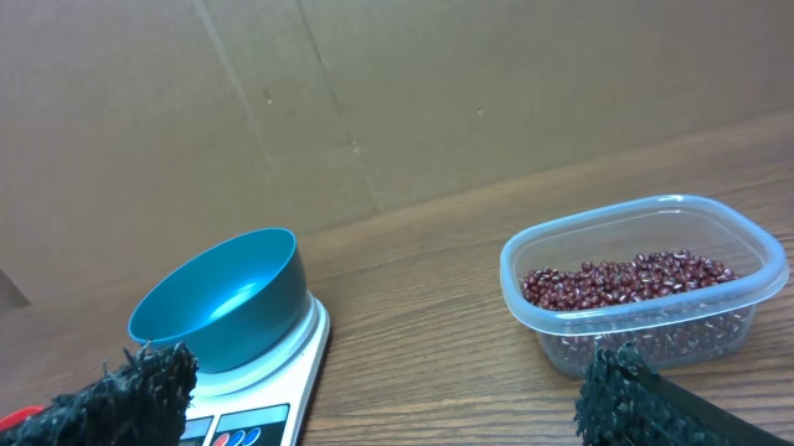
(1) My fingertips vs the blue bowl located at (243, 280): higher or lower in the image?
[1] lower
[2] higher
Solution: [1]
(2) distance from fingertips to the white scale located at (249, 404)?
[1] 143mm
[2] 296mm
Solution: [2]
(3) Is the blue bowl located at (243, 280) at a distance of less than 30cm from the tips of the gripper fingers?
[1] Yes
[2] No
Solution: [2]
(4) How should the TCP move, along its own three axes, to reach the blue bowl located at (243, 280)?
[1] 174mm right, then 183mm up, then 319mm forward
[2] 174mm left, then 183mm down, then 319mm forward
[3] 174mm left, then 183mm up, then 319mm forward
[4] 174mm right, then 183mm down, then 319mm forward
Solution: [2]
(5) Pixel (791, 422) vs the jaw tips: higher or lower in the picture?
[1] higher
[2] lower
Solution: [2]
